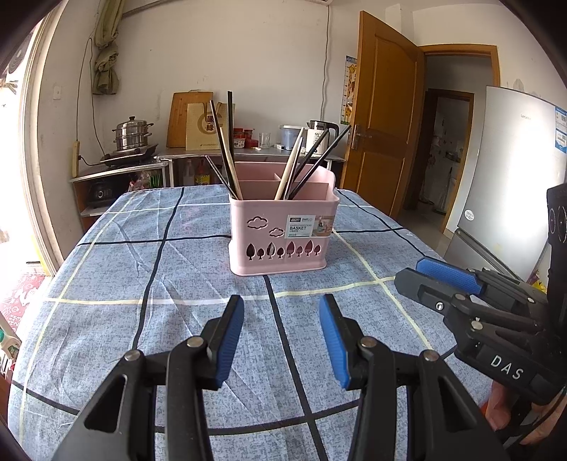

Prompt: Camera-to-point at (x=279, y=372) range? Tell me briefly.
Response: It's roughly 18.0cm from the lens.

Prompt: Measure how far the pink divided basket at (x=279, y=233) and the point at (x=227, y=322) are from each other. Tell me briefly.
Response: Best guess: 20.1cm.

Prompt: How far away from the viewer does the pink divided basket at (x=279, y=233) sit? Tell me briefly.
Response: 28.4cm.

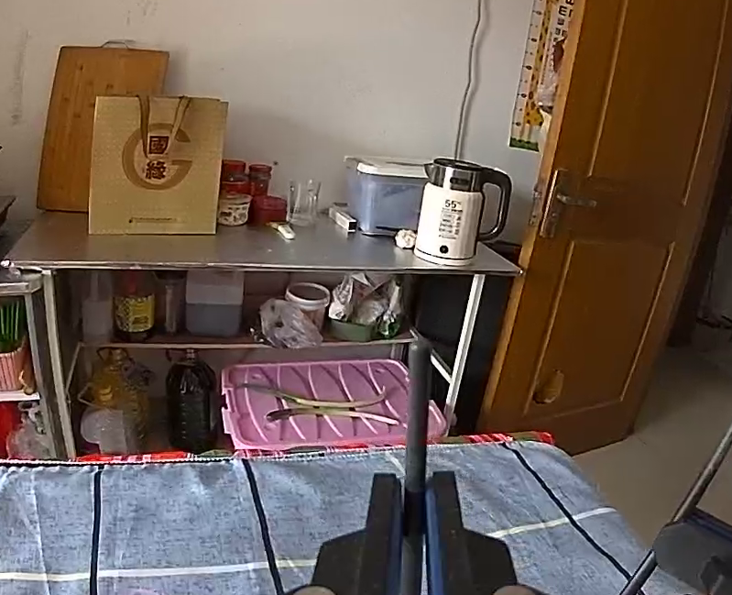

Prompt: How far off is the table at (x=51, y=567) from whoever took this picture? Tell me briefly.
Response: Estimated at 39.6cm.

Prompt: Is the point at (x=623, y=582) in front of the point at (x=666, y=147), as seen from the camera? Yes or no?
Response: Yes.

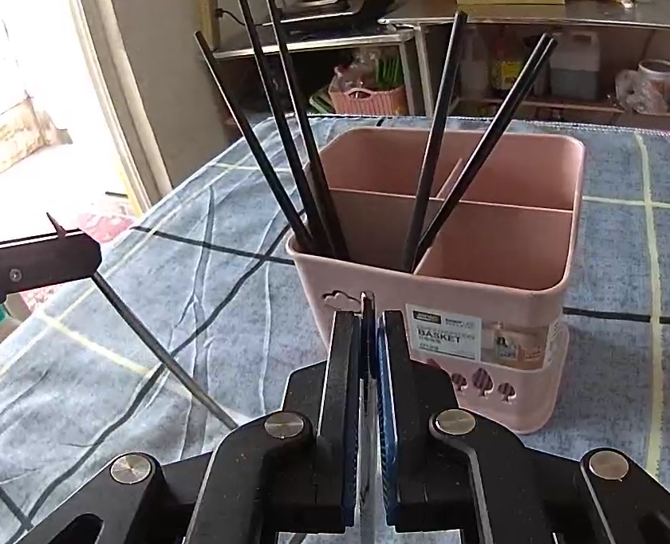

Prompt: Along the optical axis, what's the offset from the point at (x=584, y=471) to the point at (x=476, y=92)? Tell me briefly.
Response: Roughly 139.3cm farther from the camera.

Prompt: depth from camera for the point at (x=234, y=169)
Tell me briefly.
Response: Roughly 61.0cm from the viewpoint.

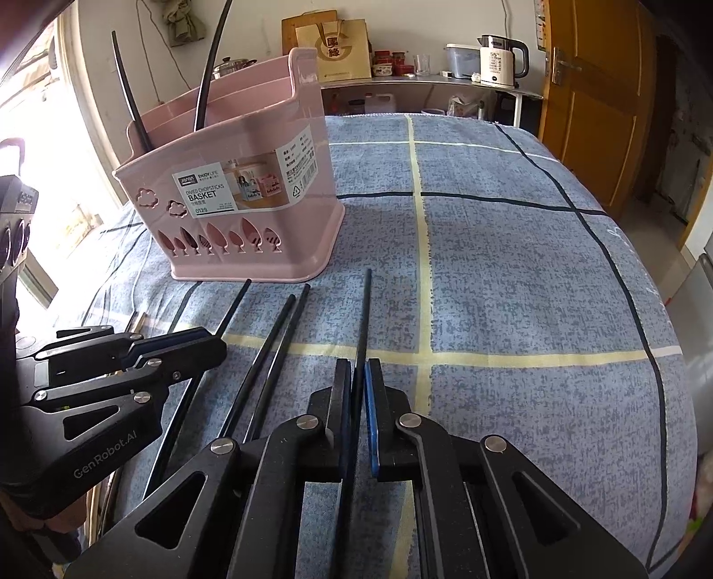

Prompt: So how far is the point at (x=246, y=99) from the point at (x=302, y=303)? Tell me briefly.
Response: Best guess: 13.3cm.

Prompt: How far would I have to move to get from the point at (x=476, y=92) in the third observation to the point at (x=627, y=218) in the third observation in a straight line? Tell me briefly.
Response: Just about 122.0cm.

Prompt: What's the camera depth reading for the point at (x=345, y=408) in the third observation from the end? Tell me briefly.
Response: Depth: 138.4cm.

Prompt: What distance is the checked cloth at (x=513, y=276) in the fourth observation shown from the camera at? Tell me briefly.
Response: Roughly 15.1cm.

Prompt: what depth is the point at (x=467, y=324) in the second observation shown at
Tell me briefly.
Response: It's roughly 139.6cm from the lens.

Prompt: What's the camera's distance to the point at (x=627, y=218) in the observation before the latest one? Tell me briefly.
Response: Around 37.6cm.

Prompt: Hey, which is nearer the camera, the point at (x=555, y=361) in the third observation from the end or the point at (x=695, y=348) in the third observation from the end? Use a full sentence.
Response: The point at (x=555, y=361) in the third observation from the end is nearer.

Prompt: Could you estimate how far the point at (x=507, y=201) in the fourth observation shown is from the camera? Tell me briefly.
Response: The depth is 20.6cm.

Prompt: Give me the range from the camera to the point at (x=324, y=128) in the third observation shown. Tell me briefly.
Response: 64.6cm, roughly.

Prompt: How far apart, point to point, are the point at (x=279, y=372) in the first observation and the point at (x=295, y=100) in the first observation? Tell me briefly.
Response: About 178.3cm.

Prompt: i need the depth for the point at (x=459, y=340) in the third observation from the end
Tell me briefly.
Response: I'd estimate 143.8cm.

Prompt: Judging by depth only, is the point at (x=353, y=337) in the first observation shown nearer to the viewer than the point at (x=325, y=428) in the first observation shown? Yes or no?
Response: Yes.

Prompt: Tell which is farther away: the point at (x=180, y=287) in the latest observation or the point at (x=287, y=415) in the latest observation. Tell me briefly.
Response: The point at (x=180, y=287) in the latest observation, by depth.

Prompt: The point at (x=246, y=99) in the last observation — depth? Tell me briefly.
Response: Around 12.4cm.

